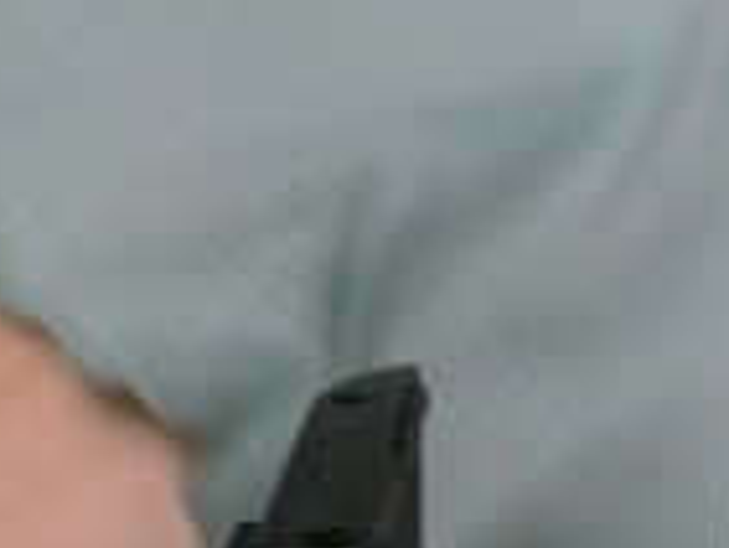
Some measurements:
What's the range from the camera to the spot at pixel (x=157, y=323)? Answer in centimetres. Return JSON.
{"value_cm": 13.8}

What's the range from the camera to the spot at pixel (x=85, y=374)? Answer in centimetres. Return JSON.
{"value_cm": 13.6}

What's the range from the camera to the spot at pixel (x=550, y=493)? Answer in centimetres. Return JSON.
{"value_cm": 12.6}

